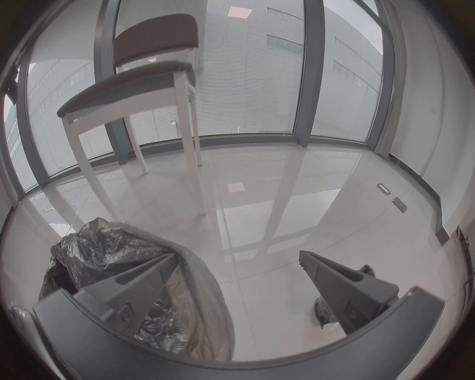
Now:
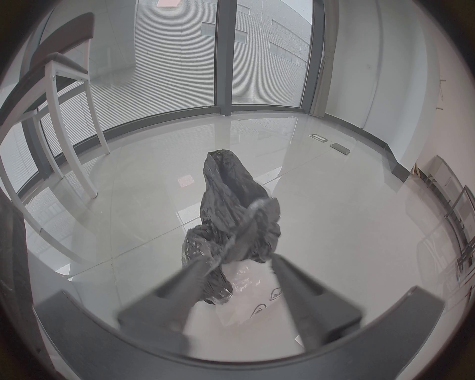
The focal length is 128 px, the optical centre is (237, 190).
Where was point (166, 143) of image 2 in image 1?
[259, 171]
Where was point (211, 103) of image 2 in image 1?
[290, 130]
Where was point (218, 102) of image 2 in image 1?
[297, 131]
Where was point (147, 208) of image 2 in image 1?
[264, 241]
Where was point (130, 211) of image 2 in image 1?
[249, 241]
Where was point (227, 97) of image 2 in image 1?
[308, 127]
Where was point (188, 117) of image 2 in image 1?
[268, 141]
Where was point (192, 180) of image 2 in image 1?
[295, 223]
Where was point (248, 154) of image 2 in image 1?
[332, 204]
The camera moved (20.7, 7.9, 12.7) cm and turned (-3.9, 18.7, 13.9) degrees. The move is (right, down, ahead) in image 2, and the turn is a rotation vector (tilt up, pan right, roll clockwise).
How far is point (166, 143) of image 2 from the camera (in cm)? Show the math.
In image 1: (259, 171)
Lens distortion: too large to triangulate
Depth by eye ≈ 54.4 cm
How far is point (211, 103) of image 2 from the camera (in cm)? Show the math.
In image 1: (290, 130)
Lens distortion: too large to triangulate
Depth by eye ≈ 100.3 cm
